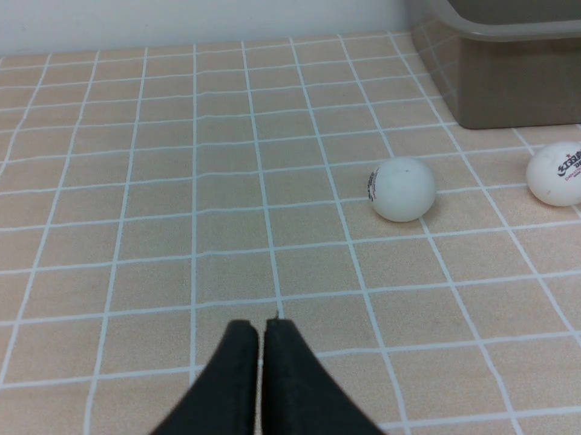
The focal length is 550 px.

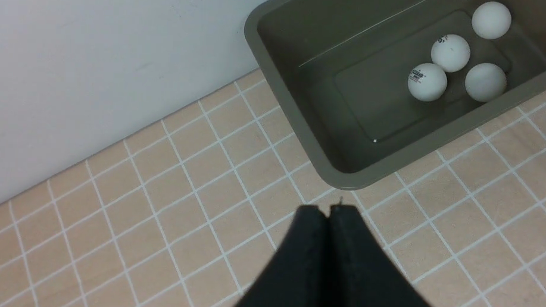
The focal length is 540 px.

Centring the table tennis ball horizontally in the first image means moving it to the left.
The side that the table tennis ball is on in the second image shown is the right.
